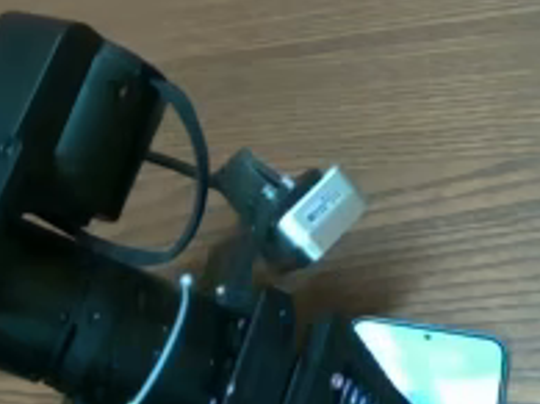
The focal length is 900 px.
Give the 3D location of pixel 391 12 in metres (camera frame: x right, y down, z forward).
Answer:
(0.073, -0.111, 0.541)

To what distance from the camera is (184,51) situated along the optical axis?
0.596m

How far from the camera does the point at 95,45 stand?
328 millimetres

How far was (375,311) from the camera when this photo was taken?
0.451 m

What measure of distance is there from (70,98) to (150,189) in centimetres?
23.1

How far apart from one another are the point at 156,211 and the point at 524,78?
223mm

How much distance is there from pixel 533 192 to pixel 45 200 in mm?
245

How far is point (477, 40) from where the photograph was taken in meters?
0.505

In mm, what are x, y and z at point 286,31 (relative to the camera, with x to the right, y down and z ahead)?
(12, -104, 568)

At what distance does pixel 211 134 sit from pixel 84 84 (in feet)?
0.753

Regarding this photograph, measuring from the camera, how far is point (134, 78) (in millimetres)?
335

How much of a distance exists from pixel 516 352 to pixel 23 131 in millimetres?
241

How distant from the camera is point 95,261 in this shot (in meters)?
0.331

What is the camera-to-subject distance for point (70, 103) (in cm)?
32.2

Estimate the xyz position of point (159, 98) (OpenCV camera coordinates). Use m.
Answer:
(-0.041, -0.038, 0.348)

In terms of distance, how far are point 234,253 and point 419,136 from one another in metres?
0.152

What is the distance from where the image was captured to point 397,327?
1.418ft

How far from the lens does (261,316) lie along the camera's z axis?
33.1 centimetres
